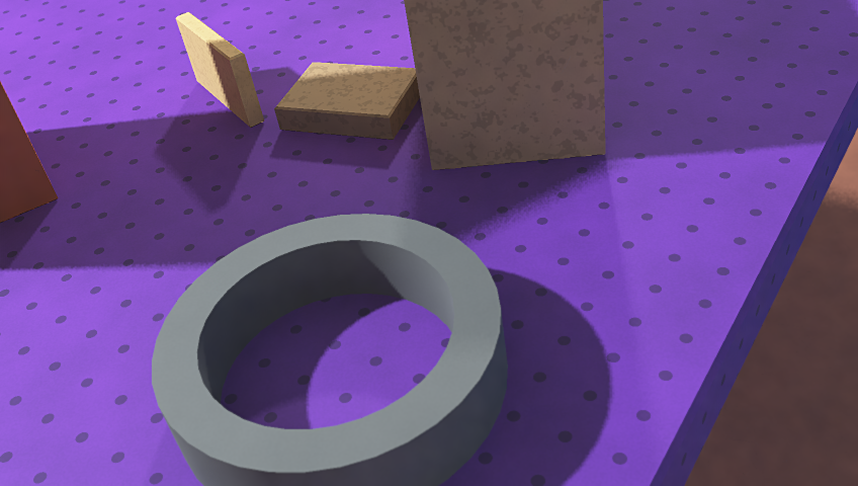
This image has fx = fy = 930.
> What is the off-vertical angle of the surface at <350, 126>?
0 deg
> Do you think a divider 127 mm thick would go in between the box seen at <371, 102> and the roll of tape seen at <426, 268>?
no
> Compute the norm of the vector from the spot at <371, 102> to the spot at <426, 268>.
118 mm
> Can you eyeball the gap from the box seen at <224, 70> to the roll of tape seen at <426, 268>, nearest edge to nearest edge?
107 mm
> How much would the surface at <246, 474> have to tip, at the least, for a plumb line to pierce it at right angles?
90 deg
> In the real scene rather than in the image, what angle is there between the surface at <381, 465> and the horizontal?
90 deg
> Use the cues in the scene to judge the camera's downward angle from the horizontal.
40 deg
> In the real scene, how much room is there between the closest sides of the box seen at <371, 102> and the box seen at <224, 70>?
10 mm
